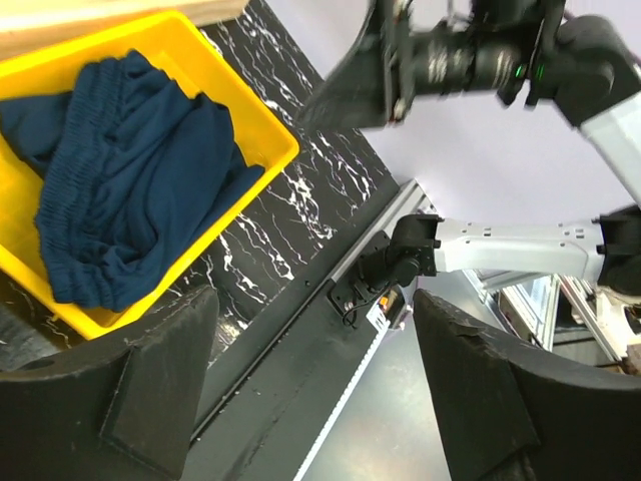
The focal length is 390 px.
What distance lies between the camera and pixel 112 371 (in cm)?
7.3

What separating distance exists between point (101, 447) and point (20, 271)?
307 millimetres

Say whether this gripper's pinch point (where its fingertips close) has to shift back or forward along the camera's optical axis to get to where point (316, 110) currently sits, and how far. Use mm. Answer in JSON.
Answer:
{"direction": "forward", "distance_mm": 175}

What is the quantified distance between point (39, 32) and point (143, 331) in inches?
18.26

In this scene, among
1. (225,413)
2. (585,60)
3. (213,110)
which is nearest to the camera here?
(585,60)

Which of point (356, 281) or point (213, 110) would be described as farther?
point (356, 281)

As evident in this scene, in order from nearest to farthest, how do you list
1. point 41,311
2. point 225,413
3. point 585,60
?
1. point 585,60
2. point 41,311
3. point 225,413

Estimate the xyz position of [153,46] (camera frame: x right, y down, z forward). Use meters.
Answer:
(-0.225, -0.264, 0.517)

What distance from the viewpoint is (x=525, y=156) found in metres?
0.73

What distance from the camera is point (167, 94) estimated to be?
1.465 feet

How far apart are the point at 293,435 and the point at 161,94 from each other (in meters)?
0.43

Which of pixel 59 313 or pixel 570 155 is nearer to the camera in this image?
pixel 59 313

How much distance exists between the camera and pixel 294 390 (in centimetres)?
49.0

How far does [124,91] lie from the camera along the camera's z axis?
0.41 m

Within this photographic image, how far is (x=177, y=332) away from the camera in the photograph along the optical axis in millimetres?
106

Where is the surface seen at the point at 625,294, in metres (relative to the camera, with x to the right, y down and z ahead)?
(0.350, 0.058, 0.445)

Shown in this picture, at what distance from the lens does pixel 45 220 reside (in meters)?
0.34

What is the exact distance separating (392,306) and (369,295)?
0.07 m

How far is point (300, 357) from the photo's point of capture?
515mm

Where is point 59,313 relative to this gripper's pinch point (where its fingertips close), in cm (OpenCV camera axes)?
(-21.0, 3.6, 16.3)

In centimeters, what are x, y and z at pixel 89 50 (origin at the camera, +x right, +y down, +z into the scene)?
(-25.0, -20.8, 41.5)

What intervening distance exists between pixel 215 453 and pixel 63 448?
1.304ft

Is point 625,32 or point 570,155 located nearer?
point 625,32

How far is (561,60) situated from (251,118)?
1.270 ft

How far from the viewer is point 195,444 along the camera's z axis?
397 millimetres

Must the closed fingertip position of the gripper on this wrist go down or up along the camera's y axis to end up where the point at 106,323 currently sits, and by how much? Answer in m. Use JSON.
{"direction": "down", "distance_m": 0.051}

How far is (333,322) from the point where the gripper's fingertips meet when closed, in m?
0.43
